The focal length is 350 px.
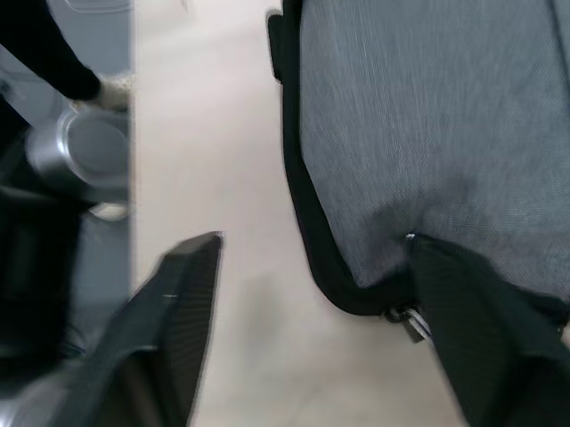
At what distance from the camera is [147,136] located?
0.164m

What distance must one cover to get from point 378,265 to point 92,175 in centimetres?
32.6

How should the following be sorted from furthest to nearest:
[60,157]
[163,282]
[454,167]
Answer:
[60,157] → [454,167] → [163,282]

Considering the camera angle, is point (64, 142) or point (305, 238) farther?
point (64, 142)

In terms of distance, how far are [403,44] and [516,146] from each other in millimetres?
45

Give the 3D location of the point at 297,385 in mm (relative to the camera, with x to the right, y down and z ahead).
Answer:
(4, 56, 112)

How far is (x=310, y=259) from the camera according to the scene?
11.6 cm

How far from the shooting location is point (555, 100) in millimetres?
100

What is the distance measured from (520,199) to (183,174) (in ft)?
0.412

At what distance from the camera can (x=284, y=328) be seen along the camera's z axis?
0.116 metres

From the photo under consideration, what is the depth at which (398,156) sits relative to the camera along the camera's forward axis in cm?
10.0

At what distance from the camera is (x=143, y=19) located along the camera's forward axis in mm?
190

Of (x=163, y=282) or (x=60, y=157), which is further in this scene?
(x=60, y=157)

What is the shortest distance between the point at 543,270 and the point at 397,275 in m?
0.039

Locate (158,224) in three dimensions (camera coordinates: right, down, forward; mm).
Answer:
(-53, 6, 146)

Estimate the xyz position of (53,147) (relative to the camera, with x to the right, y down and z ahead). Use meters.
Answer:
(-0.216, -0.060, 0.321)

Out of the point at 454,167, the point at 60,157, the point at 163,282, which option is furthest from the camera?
the point at 60,157

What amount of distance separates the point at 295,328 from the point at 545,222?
80mm

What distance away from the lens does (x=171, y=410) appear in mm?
64

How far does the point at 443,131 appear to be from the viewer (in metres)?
0.100

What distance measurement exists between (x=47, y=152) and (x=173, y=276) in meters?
0.326

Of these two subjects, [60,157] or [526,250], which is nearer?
[526,250]

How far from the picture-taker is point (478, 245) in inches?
3.83
